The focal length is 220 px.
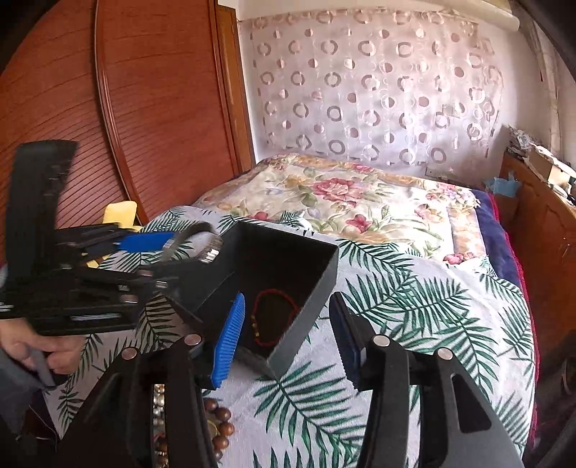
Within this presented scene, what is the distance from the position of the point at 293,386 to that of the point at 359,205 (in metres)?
0.857

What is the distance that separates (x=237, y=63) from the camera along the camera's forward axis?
1.593 metres

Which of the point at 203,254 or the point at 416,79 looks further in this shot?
the point at 416,79

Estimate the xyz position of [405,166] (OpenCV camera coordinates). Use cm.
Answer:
(104.4, -67.5, 167.8)

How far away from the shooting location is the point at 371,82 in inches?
53.68

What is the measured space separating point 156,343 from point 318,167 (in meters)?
1.261

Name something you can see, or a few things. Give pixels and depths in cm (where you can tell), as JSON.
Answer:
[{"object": "red cord bracelet", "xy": [274, 317]}, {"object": "palm-leaf cloth", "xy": [414, 324], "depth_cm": 18.7}]

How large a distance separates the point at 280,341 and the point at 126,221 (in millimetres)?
653

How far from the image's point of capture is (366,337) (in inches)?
3.11

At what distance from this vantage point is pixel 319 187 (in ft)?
3.520

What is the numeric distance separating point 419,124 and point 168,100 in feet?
5.866

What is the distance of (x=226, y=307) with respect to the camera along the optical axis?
231 millimetres

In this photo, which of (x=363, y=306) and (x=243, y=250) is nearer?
(x=363, y=306)

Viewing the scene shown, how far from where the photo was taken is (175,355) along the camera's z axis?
65mm

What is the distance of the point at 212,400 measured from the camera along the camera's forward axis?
145 mm

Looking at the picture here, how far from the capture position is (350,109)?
1597mm

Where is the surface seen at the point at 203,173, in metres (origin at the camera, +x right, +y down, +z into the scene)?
(-0.458, -0.384, 1.122)

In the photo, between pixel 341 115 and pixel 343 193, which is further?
pixel 341 115
